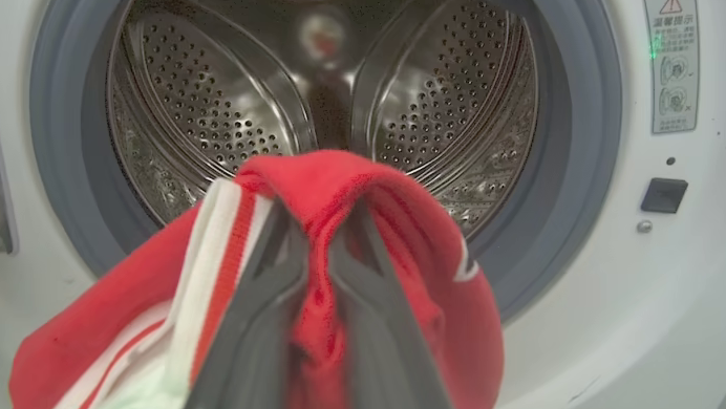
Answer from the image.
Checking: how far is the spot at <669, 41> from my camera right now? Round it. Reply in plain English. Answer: I'd say 0.28 m.
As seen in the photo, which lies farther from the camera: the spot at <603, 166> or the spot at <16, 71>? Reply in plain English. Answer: The spot at <603, 166> sits farther back.
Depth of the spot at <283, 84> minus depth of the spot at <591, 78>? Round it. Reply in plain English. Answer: Roughly 0.39 m farther from the camera.
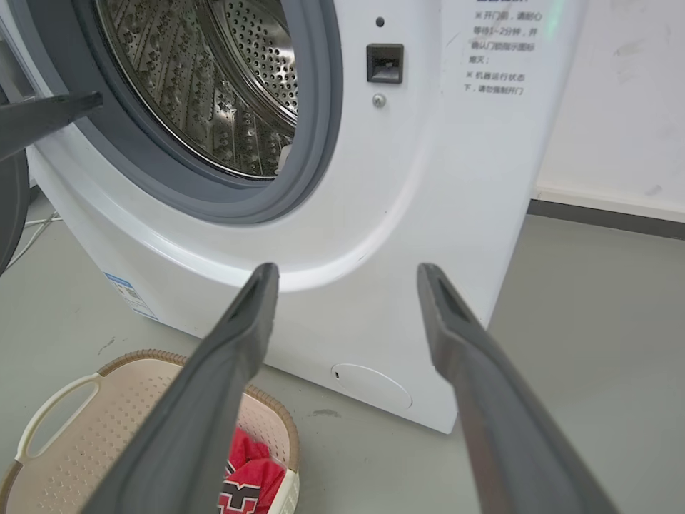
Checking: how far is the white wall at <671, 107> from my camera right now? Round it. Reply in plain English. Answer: I'd say 0.61 m.
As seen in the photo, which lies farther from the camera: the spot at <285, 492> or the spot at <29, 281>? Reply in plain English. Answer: The spot at <29, 281> sits farther back.
